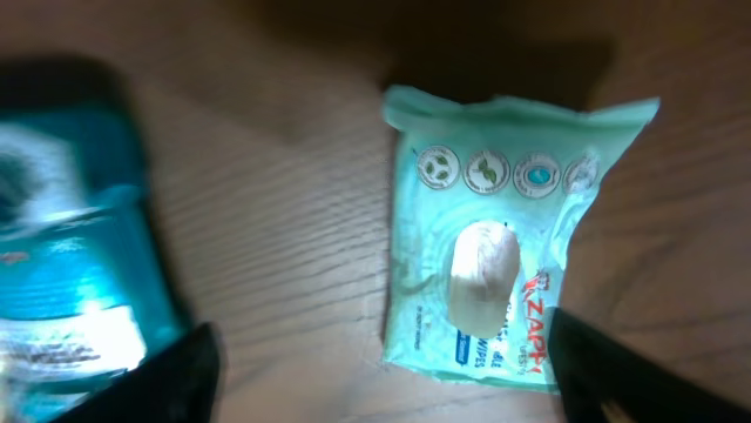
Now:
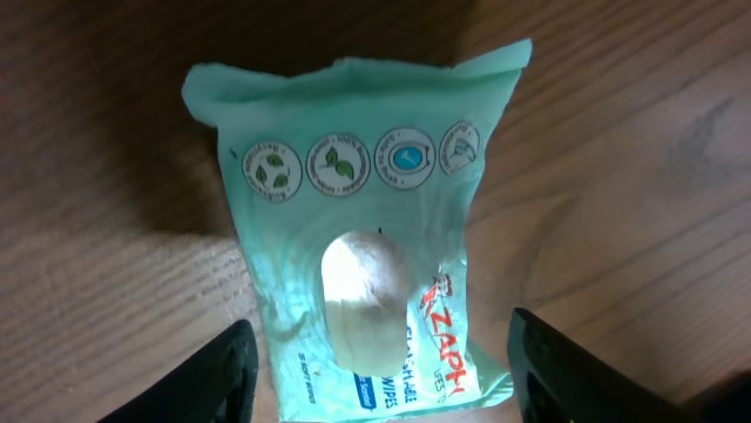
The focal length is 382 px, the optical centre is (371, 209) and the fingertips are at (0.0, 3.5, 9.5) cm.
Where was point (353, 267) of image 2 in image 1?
[476, 249]
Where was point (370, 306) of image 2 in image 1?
[477, 285]
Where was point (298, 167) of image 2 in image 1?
[457, 168]
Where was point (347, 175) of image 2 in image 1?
[491, 180]
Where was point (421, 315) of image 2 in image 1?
[521, 298]
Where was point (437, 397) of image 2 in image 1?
[518, 369]
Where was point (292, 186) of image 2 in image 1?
[449, 180]
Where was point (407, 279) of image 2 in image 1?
[516, 266]
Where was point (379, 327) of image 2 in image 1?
[480, 304]
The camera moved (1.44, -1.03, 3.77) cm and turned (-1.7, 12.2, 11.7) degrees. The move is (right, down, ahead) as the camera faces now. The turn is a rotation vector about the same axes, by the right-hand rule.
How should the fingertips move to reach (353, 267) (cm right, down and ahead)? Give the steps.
Same point in image 1: (476, 249)
Lens distortion: small
With the camera's turn undone = (476, 249) rotated by (1.7, -12.2, -11.7) degrees = (397, 223)
Shift in x = 397 − 353 = 44 px
Pixels from centre = 397 − 371 = 26 px
Depth = (focal length × move right − pixels from centre × move ahead) ÷ shift = (382 × 1.44 − 26 × 3.77) ÷ 44 = (550.08 − 98.02) ÷ 44 = 452.06 ÷ 44 = 10.3 cm
Right of the camera = (x − centre x) × depth ÷ focal length = (353 − 371) × 10.3 ÷ 382 = -0.5 cm
Down from the camera = (y − centre y) × depth ÷ focal length = (267 − 209) × 10.3 ÷ 382 = 1.6 cm
Offset = (right, down, depth) − fingertips = (-0.5, 1.6, 10.3) − (0.0, 3.5, 9.5) = (-0.5, -1.9, 0.8) cm
If I closed now, would that point be between the fingertips? no
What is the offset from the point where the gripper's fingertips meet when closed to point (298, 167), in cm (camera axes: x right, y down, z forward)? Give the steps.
Same point in image 1: (457, 168)
Lens distortion: small
With the camera's turn undone = (457, 168) rotated by (1.7, -12.2, -11.7) degrees = (364, 149)
Shift in x = 364 − 298 = 66 px
Pixels from centre = 364 − 371 = -7 px
Depth = (focal length × move right − pixels from centre × move ahead) ÷ shift = (382 × 1.44 − (-7) × 3.77) ÷ 66 = (550.08 − (-26.39)) ÷ 66 = 576.47 ÷ 66 = 8.7 cm
Right of the camera = (x − centre x) × depth ÷ focal length = (298 − 371) × 8.7 ÷ 382 = -1.7 cm
Down from the camera = (y − centre y) × depth ÷ focal length = (167 − 209) × 8.7 ÷ 382 = -1.0 cm
Offset = (right, down, depth) − fingertips = (-1.7, -1.0, 8.7) − (0.0, 3.5, 9.5) = (-1.7, -4.5, -0.8) cm
If I closed now, would that point be between the fingertips? no
